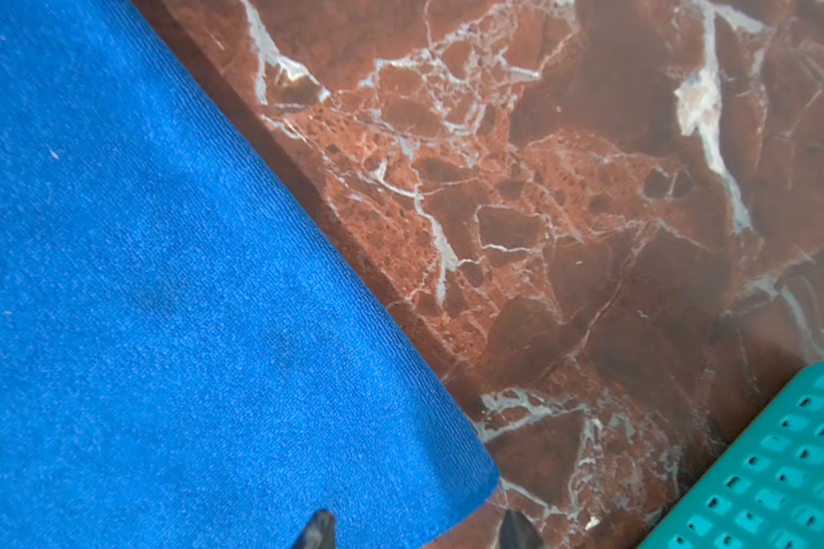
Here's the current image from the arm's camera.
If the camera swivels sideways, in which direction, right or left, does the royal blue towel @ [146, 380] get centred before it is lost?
left
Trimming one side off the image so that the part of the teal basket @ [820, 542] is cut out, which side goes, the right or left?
right
